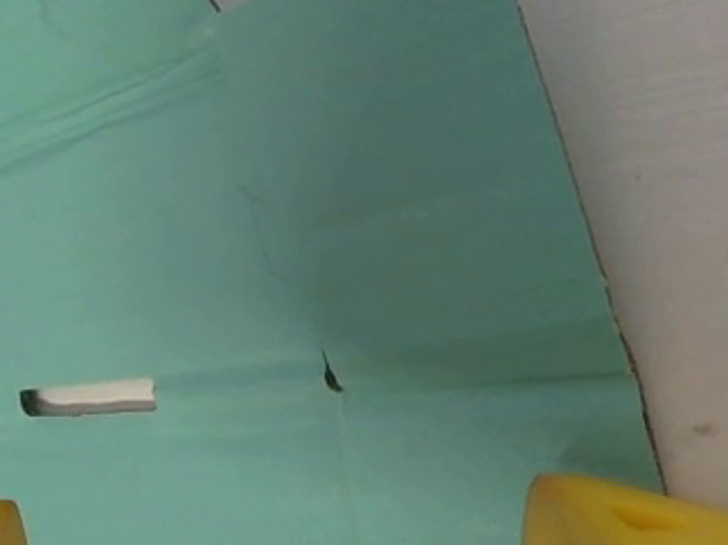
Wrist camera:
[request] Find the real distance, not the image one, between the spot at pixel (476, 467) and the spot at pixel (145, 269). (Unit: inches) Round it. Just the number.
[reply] 2
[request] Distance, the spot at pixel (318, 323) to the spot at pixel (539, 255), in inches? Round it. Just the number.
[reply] 1
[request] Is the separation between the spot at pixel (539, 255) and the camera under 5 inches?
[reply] Yes
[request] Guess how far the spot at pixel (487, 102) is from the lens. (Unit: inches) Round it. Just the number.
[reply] 4
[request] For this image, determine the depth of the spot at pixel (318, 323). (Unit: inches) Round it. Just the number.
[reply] 4
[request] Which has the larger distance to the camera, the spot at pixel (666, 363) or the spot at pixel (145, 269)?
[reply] spot at pixel (145, 269)
